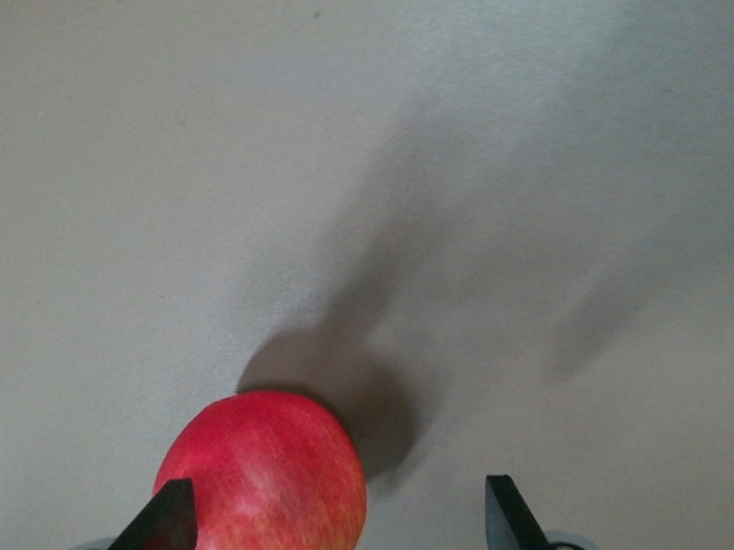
[request] Checking: how far is the red fruit located at column 270, row 461 from my camera right now, in mm?
[reply] 152 mm
[request] Whether the red fruit located at column 270, row 461 is to the gripper's right. (yes/no)
[reply] no
